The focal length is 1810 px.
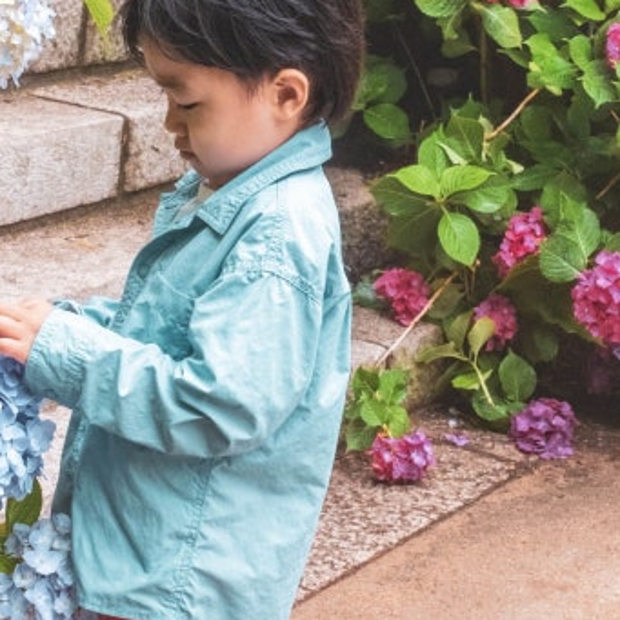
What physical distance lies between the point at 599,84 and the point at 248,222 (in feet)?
6.78

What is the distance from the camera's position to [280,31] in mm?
1838

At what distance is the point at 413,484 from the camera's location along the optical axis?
3588mm

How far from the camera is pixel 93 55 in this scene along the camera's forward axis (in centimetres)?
414

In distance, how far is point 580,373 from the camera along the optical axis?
423 cm

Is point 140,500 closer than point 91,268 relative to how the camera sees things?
Yes

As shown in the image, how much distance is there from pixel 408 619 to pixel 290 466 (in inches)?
48.3

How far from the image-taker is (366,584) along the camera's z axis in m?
3.17

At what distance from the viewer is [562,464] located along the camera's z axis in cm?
380

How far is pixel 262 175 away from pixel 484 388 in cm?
209

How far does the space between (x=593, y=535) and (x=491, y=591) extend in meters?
0.36

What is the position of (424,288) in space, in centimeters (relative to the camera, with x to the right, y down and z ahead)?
(25, -5, 391)

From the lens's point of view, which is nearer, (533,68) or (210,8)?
(210,8)

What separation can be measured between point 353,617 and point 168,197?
119 cm

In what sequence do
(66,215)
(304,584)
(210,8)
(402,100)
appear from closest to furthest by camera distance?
1. (210,8)
2. (304,584)
3. (66,215)
4. (402,100)

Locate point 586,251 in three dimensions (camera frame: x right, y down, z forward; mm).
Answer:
(576, -121, 3777)

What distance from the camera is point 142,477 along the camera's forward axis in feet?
6.02

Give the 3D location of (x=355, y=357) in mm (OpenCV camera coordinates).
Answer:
(95, 99, 3757)

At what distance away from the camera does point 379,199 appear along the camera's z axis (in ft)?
12.6

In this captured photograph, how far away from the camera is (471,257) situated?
370cm

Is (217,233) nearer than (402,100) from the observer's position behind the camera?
Yes

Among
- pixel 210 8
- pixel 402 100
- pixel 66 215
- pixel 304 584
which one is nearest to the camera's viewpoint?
pixel 210 8

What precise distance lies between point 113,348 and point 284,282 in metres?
0.19
